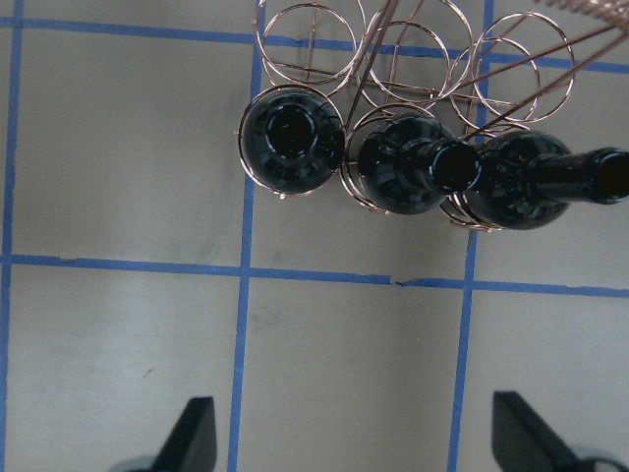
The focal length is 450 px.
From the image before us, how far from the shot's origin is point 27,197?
18.12 inches

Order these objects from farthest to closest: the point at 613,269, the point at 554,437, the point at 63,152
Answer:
the point at 613,269 → the point at 63,152 → the point at 554,437

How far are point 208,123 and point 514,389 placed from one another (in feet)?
1.41

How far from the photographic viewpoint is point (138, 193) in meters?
0.46

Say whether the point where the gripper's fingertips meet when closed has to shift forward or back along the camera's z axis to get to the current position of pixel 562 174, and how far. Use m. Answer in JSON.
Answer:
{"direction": "forward", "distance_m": 0.097}

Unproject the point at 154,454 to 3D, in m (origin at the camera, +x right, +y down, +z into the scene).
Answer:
(-0.175, 0.236, 0.480)

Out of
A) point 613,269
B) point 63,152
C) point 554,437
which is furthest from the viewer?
point 613,269

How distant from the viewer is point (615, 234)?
19.18 inches

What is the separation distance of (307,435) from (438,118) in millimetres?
362

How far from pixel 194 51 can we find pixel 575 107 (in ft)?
1.31

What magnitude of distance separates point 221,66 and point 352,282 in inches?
10.21

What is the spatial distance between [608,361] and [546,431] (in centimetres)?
46.4

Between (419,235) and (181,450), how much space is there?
1.295 ft

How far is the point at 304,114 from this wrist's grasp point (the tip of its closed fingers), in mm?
134

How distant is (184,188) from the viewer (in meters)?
0.47

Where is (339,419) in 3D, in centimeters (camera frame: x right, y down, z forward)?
(2.1, 20.0, 48.5)

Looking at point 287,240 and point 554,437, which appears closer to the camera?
point 554,437

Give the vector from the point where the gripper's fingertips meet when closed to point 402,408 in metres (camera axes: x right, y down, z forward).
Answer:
(0.077, 0.129, 0.328)

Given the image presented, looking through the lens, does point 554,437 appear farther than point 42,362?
No

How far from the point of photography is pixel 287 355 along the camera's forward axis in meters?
0.48

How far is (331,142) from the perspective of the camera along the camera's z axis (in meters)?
0.31

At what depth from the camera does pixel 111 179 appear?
463 mm

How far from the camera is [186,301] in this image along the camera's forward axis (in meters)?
0.47

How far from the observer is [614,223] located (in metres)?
0.49

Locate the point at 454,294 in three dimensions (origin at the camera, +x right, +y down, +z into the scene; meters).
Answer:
(0.143, 0.066, 0.483)

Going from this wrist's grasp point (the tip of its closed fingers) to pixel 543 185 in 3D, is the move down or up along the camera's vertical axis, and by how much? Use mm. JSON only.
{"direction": "up", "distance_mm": 89}
